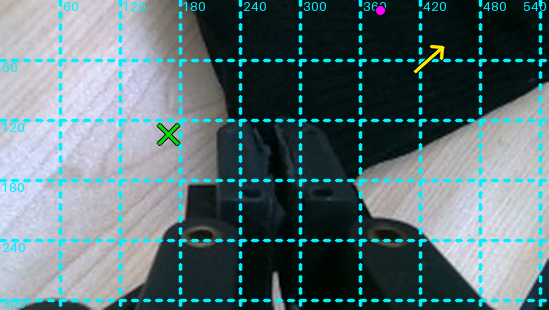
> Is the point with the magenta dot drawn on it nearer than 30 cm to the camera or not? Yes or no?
yes
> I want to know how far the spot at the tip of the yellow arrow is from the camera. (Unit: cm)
16.2 cm
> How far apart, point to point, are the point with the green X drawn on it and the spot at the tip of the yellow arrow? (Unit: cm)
9.2 cm
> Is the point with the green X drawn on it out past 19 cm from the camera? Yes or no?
no
